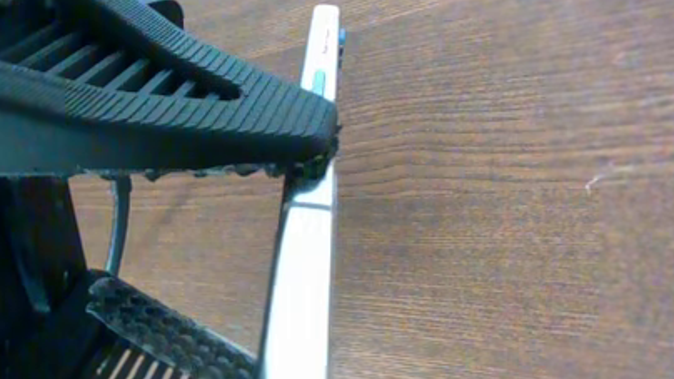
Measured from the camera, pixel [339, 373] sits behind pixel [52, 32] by 18.7 cm.
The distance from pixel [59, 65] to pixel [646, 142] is 23.2 cm.
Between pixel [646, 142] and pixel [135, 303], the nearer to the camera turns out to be pixel [135, 303].
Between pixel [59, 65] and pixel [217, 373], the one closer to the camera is pixel [59, 65].
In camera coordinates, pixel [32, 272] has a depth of 13.6 cm.
